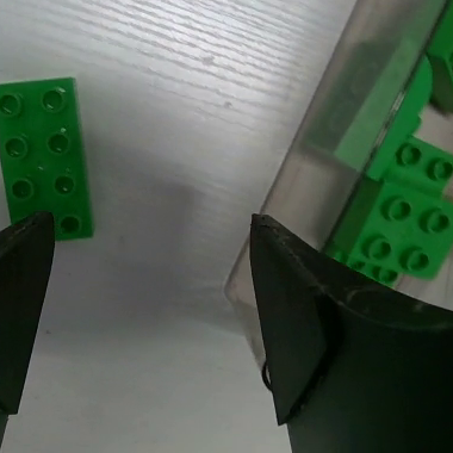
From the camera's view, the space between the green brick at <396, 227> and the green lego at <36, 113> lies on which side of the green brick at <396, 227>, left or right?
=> left
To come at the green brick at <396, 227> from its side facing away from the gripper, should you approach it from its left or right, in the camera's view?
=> right
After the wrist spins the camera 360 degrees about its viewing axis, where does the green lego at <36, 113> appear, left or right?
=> left
